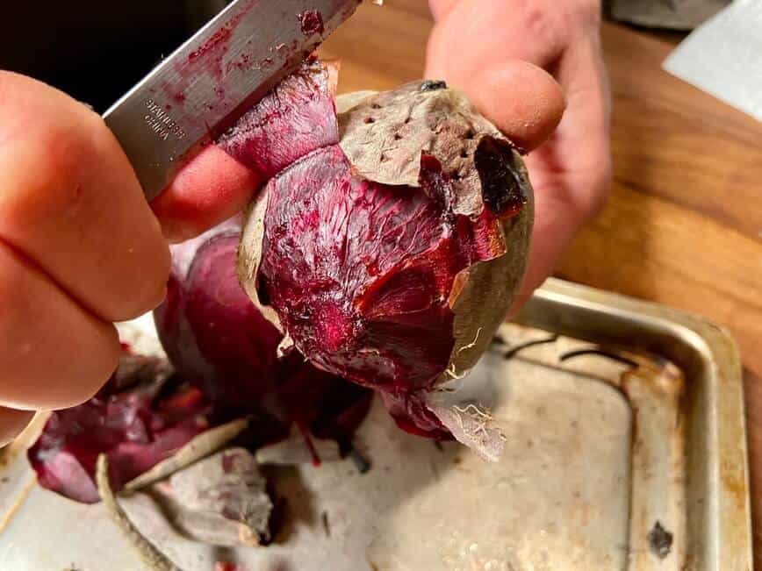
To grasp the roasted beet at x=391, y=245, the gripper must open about 0.07 meters.
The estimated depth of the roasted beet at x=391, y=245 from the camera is 0.28 meters.
